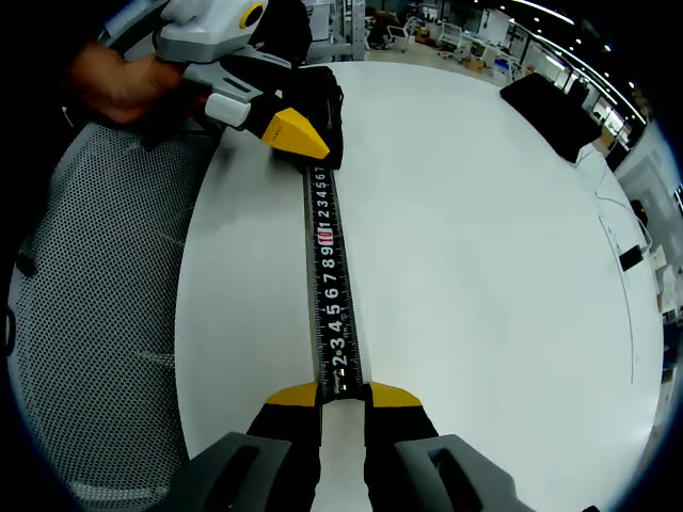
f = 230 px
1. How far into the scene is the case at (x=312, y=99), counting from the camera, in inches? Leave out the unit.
5.7
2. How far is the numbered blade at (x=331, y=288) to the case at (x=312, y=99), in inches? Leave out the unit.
6.0
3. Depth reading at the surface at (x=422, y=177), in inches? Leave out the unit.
7.3
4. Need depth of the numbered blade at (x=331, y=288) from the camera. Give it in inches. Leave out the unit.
5.0
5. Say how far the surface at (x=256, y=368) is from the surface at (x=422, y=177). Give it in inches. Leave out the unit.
8.0
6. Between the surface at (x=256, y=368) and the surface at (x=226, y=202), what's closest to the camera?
surface at (x=256, y=368)
